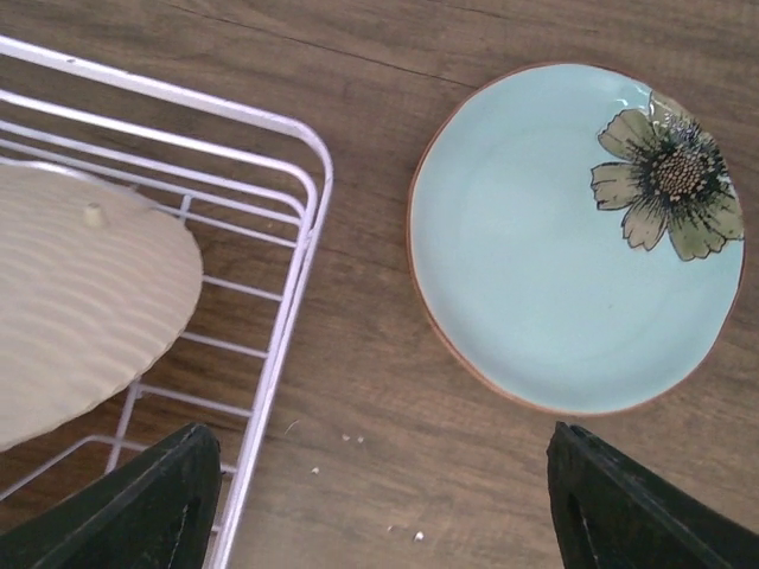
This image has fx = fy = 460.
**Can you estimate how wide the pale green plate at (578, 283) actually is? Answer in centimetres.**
19.6 centimetres

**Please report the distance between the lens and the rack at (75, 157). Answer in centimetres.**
26.1 centimetres

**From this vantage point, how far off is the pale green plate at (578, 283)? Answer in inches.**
10.8 inches

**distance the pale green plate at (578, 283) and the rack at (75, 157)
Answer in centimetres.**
30.1 centimetres

